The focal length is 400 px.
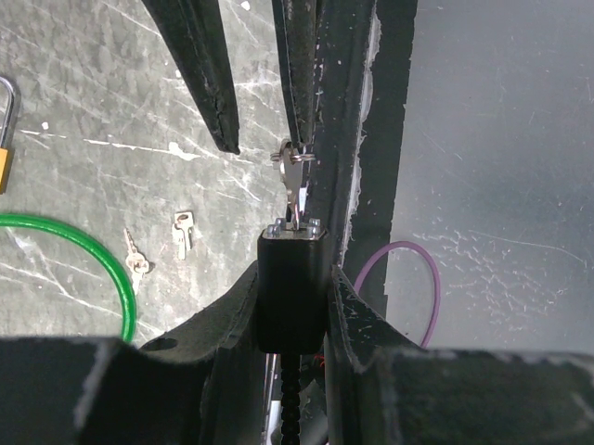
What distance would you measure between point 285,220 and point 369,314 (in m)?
0.04

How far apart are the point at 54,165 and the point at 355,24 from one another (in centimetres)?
36.3

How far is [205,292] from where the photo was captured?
17.70 inches

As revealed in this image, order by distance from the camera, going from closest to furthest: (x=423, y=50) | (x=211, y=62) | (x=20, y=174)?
(x=211, y=62) → (x=20, y=174) → (x=423, y=50)

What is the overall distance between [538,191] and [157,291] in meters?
0.49

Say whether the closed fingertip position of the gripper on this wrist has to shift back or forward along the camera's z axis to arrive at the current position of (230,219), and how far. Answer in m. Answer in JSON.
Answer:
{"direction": "forward", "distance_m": 0.302}

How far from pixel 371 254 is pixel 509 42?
12.81 inches

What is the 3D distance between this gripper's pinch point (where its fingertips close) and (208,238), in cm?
31.4

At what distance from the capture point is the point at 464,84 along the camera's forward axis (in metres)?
0.49

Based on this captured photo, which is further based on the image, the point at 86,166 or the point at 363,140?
the point at 363,140

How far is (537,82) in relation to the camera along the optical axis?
1.661ft

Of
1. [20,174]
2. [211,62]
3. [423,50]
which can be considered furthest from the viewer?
[423,50]

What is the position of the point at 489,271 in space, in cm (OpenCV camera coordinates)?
(25.0, 6.3, 50.4)

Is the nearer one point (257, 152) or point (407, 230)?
point (257, 152)

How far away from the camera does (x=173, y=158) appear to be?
438 mm

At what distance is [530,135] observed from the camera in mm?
507

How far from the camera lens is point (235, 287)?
11.5cm

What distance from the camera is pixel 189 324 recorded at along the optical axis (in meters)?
0.09

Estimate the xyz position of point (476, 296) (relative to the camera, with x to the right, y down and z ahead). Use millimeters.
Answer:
(232, 95, 502)

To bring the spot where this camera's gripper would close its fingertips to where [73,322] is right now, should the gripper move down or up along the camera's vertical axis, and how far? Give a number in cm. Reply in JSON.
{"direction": "down", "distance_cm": 8.6}

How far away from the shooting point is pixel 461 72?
1.594 feet

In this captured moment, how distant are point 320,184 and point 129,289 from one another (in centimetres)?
23.8

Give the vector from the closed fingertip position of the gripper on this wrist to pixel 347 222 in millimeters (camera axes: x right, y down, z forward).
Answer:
(58, -18, 319)

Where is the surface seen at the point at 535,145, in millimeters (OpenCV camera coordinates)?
(314, -102, 509)

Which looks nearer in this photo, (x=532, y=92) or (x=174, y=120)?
(x=174, y=120)

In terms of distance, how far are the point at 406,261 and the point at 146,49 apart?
1.232ft

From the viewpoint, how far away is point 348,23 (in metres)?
0.46
